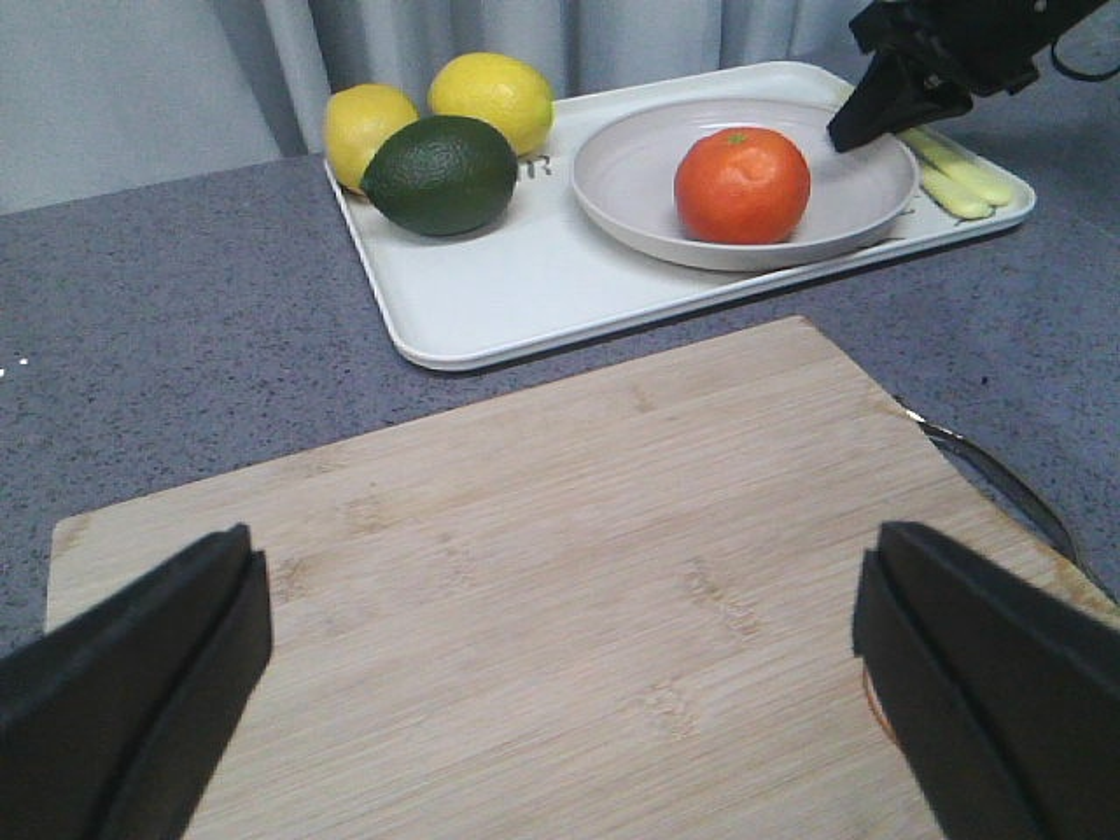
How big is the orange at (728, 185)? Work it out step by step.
Real size ≈ 6.8 cm
Edges: (674, 185), (809, 185)
Size in pixels = 809 - 674 = 135 px
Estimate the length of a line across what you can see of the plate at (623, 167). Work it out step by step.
Real size ≈ 19.1 cm
Edges: (573, 184), (917, 184)
Size in pixels = 917 - 573 = 344 px
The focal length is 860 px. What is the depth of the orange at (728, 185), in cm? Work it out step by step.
Depth = focal length * real size / size in pixels = 860 * 6.8 / 135 = 43.3 cm
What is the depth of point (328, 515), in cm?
32.2
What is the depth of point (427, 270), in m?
0.48
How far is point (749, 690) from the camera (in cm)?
26.3
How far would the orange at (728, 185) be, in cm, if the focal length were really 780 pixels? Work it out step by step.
Depth = focal length * real size / size in pixels = 780 * 6.8 / 135 = 39.3 cm
